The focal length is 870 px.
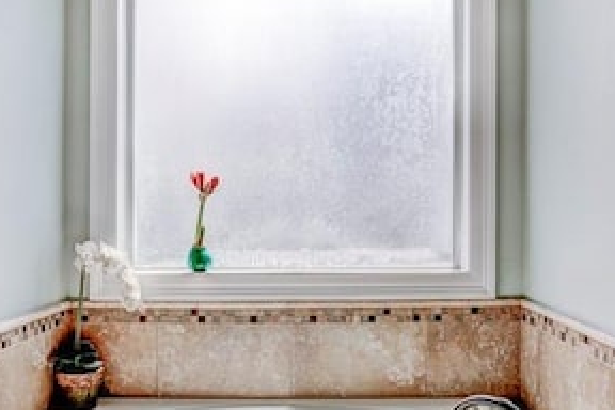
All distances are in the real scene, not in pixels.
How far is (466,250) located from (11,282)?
1.26 metres

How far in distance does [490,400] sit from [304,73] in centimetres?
118

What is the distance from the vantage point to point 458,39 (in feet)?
8.35

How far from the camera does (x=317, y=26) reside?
2.56 metres

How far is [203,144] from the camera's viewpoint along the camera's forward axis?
2.56m

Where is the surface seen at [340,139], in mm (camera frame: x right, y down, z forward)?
(96, -195, 2571)

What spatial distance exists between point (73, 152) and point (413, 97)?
3.31 ft

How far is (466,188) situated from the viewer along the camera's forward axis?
8.26 ft

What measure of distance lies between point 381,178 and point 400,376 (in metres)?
0.57

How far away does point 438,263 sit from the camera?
2.57 metres

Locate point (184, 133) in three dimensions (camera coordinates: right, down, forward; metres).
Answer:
(-0.37, -0.21, 2.56)

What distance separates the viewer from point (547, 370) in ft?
7.37

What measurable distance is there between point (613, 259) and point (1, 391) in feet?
4.50

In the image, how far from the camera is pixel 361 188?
2573 millimetres

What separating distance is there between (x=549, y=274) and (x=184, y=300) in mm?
998

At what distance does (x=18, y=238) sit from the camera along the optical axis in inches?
82.1

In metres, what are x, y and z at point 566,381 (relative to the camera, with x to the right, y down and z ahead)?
(0.61, 0.41, 2.09)

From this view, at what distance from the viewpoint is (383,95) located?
2572 mm
